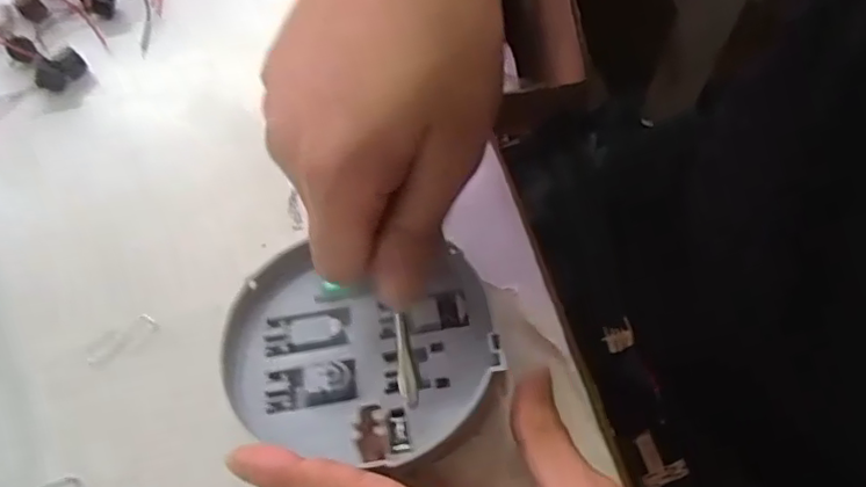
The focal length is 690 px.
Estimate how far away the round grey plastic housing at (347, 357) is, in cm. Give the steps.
Endpoints: (220, 360), (505, 362)
Actual size ≈ 11.1 cm
Apparent size = √((505 - 220)² + (362 - 360)²) = 285 px
Distance = focal length × actual size / apparent size = 690 × 11.1 / 285 = 26.9 cm
